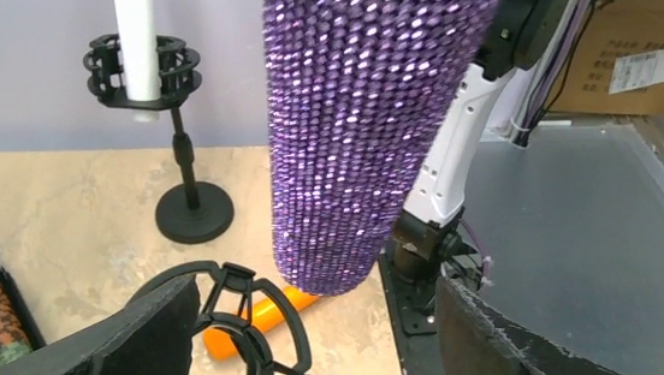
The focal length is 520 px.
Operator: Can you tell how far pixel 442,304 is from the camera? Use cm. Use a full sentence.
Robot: In camera coordinates, pixel 442,304 has a depth of 13.7 cm.
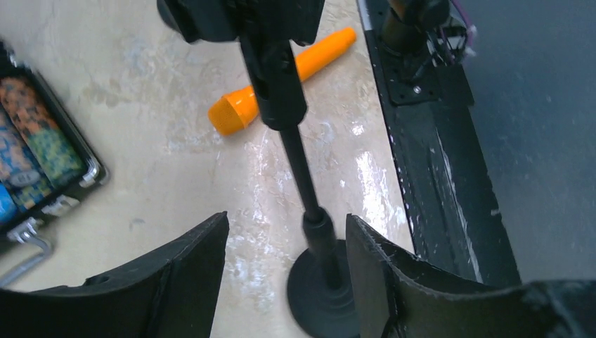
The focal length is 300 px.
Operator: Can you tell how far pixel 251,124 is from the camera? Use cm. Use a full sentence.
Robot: In camera coordinates, pixel 251,124 has a depth of 41.2 cm.
